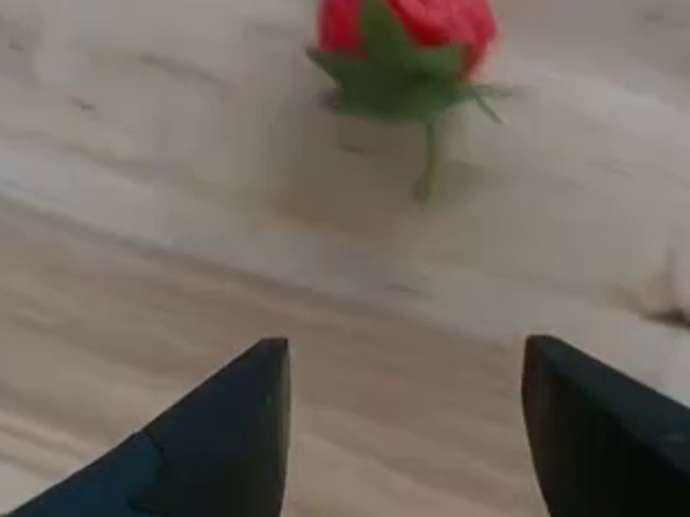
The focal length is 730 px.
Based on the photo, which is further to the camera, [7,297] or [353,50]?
[7,297]

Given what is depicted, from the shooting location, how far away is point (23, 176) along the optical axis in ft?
0.524

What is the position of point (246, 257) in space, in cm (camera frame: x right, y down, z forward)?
(-2.2, 0.0, 16.2)

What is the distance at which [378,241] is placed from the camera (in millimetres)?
160

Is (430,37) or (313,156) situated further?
(313,156)

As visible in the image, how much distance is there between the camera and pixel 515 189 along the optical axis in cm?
15.7

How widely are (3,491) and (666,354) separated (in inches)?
6.18

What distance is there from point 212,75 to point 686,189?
0.346 feet

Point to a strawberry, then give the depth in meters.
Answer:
(403, 10), 0.125 meters

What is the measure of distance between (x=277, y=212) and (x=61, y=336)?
5.7 cm

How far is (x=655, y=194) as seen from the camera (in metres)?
0.157

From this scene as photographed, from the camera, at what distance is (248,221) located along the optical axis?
16.0cm

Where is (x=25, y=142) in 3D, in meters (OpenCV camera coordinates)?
(-0.070, -0.025, 0.159)

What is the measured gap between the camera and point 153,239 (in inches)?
6.35

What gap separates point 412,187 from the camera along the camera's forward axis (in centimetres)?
15.8

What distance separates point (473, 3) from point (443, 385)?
82 millimetres

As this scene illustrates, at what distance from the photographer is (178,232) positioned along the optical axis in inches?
6.34
